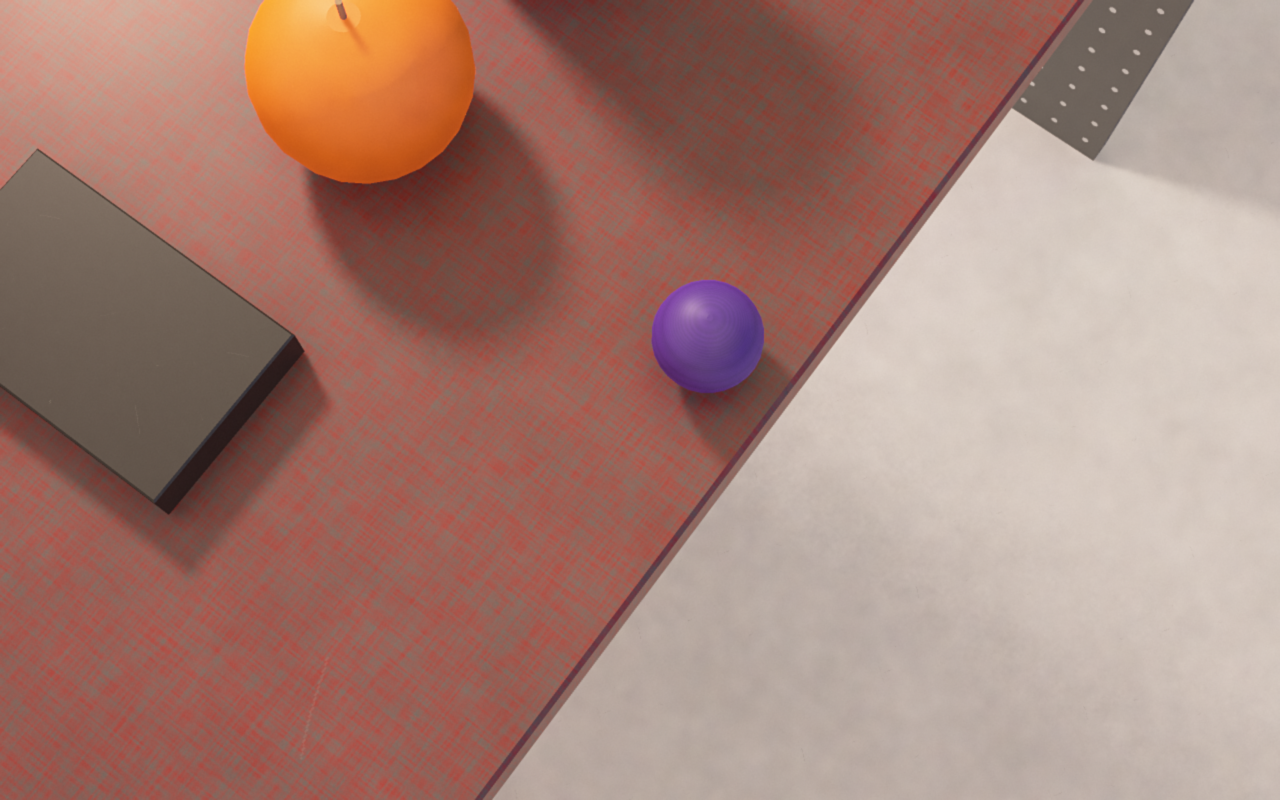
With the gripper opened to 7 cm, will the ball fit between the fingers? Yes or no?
Yes
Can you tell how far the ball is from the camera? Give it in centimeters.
About 57.6 cm
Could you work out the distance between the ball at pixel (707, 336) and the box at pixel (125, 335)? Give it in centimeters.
About 20.5 cm
